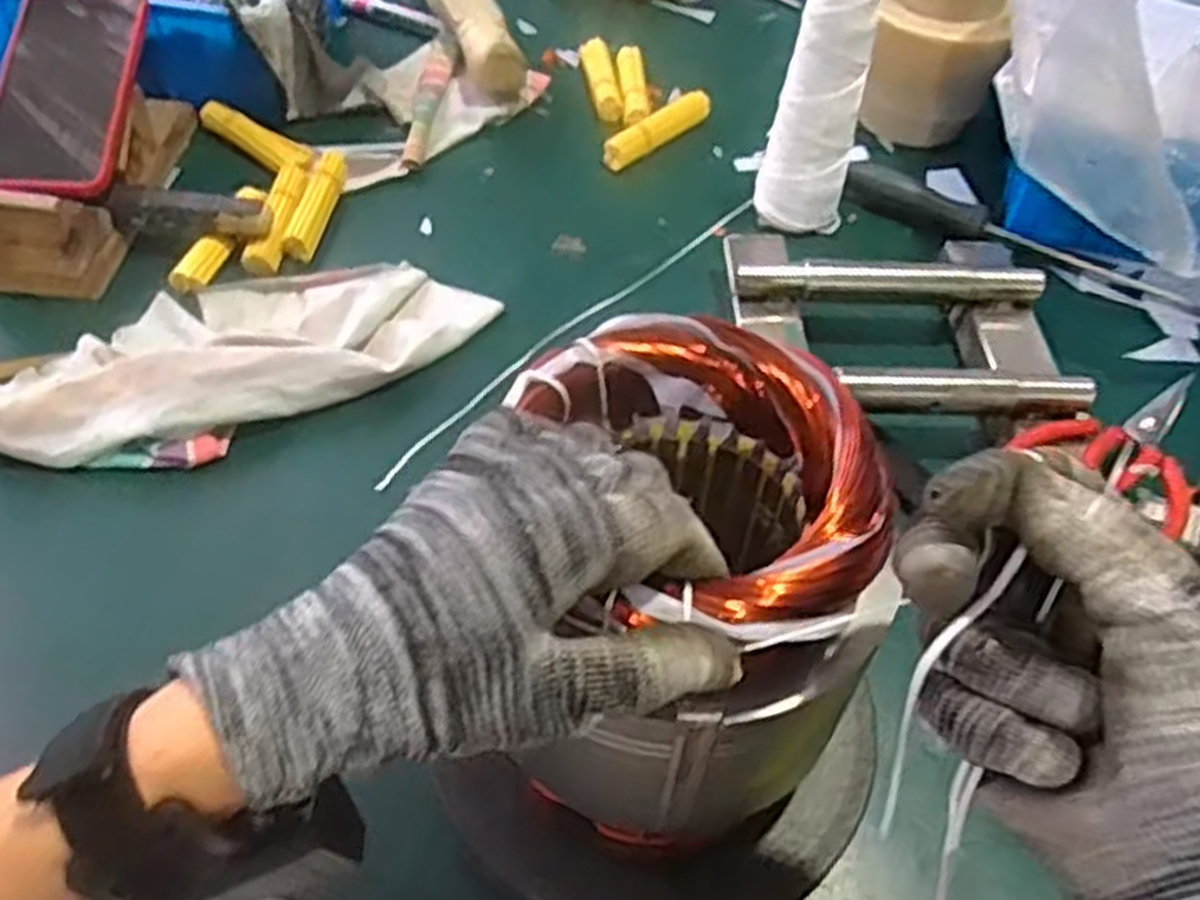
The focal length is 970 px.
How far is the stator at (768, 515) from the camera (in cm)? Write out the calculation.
Edge pixels: (700, 315), (700, 843)
Physical size: about 19.6 cm
Size in pixels = 843 - 315 = 528 px
Distance = focal length * physical size / size in pixels = 970 * 19.6 / 528 = 36.0 cm
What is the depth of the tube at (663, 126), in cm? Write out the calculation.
Edge pixels: (603, 162), (710, 97)
Physical size: about 9.2 cm
Size in pixels = sqrt((710 - 603)^2 + (162 - 97)^2) = 125 px
Distance = focal length * physical size / size in pixels = 970 * 9.2 / 125 = 71.4 cm
